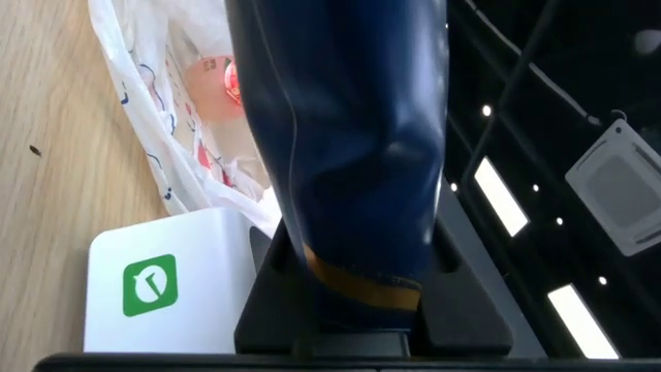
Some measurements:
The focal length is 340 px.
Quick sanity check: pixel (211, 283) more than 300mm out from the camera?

No.

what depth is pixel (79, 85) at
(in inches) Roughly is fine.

It's about 6in away.

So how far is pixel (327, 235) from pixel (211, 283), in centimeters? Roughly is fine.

~7cm

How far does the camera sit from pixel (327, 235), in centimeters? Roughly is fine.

Around 6cm.

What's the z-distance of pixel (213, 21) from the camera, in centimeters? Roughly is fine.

35cm.

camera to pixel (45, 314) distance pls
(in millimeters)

108mm, roughly.

